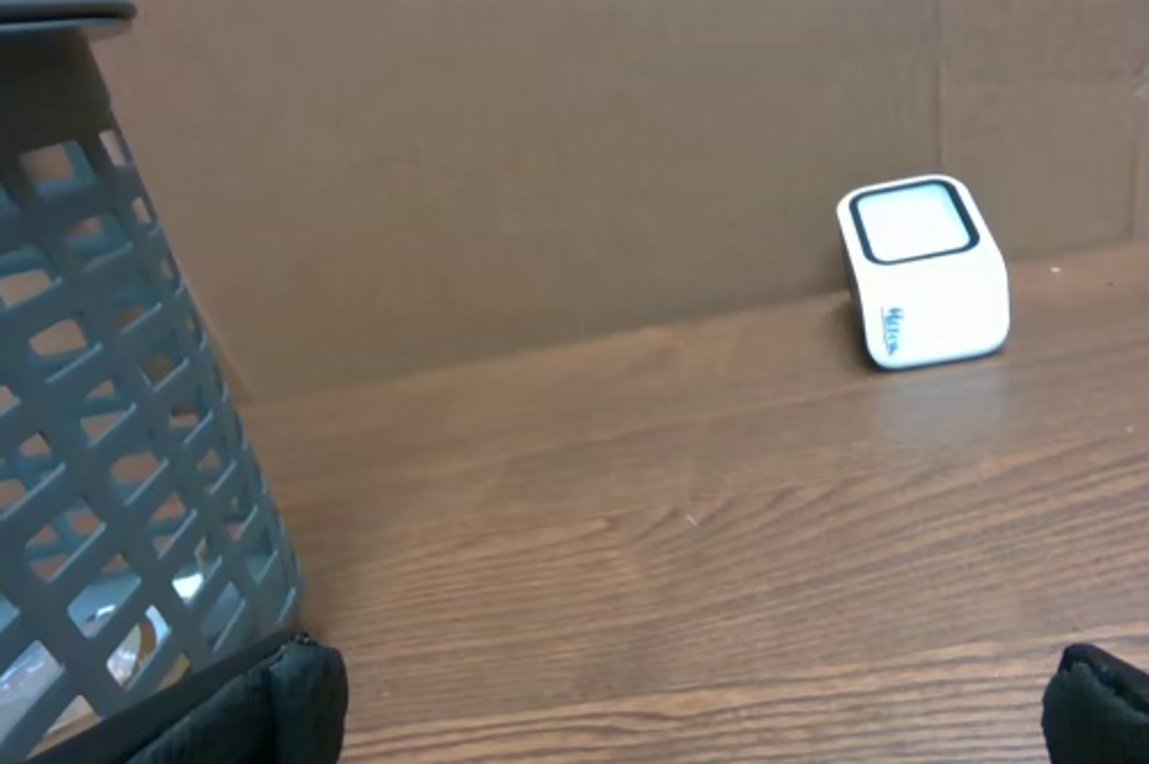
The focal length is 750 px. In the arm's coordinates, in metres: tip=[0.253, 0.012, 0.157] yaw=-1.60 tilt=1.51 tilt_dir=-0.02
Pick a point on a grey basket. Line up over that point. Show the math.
Grey basket: at (122, 556)
Spot straight below the gripper: below the image
Gap right in the image ≈ -0.196 m
Gap up in the image ≈ 0.118 m
Image right, in the arm's axes = (cos(yaw), sin(yaw)) = (cos(-1.60), sin(-1.60)) = (-0.029, -1.000)
Image up, in the arm's axes = (-sin(yaw), cos(yaw)) = (1.000, -0.029)
Move = gap right × image right + gap up × image up = -0.196 × (-0.029, -1.000) + 0.118 × (1.000, -0.029) = (0.124, 0.193) m
New position = tip + move = (0.253, 0.012) + (0.124, 0.193) = (0.377, 0.205) m
Length of the move = √(0.124² + 0.193²) = 0.229 m
Lined up before the move (within 0.02 m)? 0.229 ≥ 0.02, so no
